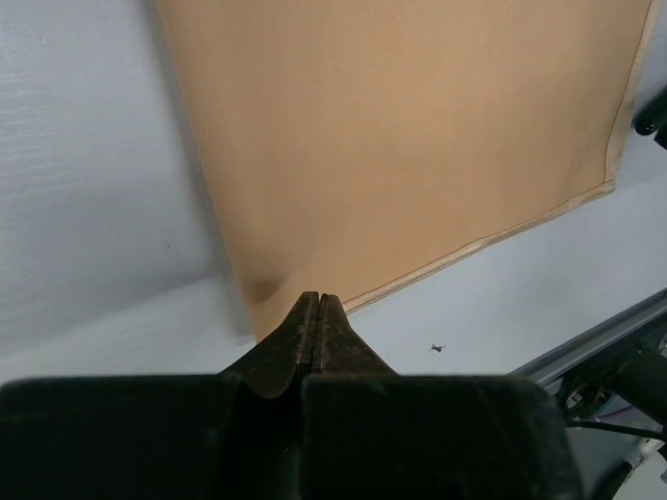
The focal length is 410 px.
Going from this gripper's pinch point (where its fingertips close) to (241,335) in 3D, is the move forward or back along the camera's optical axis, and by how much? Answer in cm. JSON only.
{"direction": "forward", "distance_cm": 3.0}

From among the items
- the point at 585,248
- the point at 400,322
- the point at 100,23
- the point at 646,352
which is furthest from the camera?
the point at 646,352

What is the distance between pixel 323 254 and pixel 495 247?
0.397 ft

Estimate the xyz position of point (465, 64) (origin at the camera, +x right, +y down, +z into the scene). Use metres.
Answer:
(0.054, -0.080, 0.169)

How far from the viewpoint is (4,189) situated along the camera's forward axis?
0.376 feet

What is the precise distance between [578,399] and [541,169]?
0.326m

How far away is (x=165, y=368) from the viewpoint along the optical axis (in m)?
0.168

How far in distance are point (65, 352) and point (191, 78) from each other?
10.5 cm

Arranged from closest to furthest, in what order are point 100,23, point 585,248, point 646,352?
point 100,23 → point 585,248 → point 646,352

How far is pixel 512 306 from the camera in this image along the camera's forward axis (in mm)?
290

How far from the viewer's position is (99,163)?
0.404 ft

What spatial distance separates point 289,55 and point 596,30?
0.168 metres

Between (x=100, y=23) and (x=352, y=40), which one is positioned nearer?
(x=100, y=23)

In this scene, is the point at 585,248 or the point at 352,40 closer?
the point at 352,40

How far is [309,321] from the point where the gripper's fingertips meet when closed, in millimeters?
38

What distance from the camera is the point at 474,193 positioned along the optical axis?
0.693ft

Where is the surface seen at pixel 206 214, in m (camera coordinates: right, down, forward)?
(-0.047, -0.015, 0.147)

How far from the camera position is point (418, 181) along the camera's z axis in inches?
7.38

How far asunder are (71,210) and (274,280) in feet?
0.255

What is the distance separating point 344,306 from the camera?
20.2 centimetres

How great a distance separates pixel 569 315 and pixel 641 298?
0.444 feet

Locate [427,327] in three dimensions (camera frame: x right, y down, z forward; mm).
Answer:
(56, 44, 250)

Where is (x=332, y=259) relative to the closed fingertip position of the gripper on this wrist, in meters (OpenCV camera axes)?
(0.004, -0.014, 0.034)

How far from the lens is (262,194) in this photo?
0.496 feet

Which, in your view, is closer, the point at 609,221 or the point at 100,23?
the point at 100,23

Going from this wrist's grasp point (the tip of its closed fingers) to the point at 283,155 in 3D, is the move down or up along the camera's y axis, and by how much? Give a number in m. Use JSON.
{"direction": "up", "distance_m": 0.053}

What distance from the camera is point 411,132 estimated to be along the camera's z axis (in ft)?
0.565
